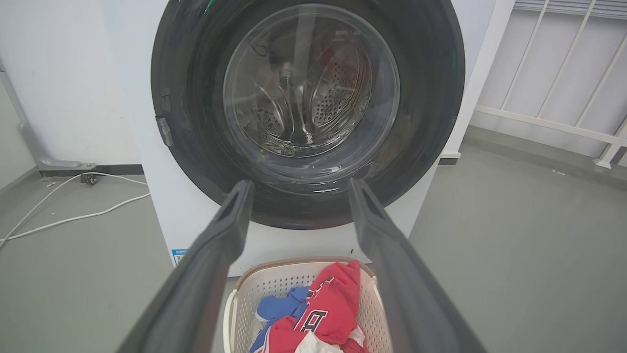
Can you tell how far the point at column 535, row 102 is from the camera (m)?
The camera is 1.54 m from the point at column 535, row 102.

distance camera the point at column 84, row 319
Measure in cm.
Approximately 53 cm.

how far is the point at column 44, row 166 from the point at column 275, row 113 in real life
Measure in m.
approx 1.13 m

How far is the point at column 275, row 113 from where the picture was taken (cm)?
Close to 46 cm.

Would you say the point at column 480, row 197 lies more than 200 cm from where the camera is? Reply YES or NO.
NO

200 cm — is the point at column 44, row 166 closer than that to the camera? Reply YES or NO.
YES

